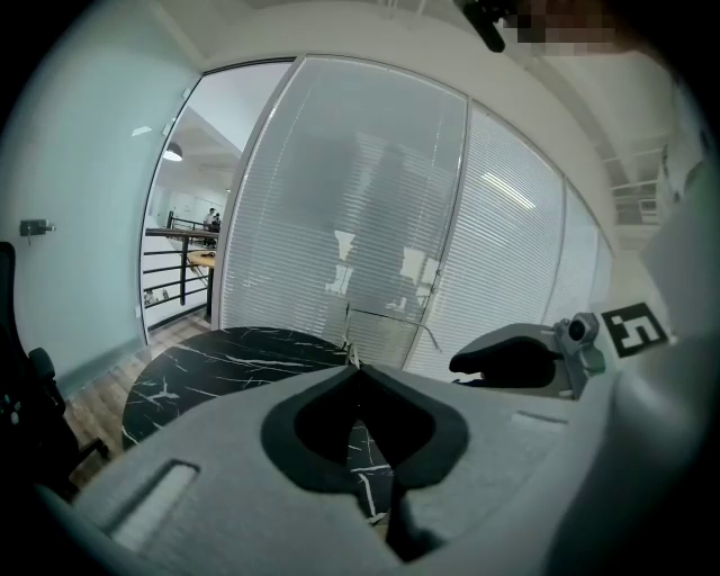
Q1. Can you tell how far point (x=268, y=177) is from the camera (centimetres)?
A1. 69.4 centimetres from the camera.

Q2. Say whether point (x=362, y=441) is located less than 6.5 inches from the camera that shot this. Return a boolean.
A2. False

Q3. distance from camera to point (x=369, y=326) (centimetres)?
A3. The depth is 84.6 centimetres.

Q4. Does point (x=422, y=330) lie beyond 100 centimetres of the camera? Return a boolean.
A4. False

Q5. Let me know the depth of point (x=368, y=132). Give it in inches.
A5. Point (x=368, y=132) sits about 26.9 inches away.

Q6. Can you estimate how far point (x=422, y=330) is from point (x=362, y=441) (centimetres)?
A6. Best guess: 63.2 centimetres.

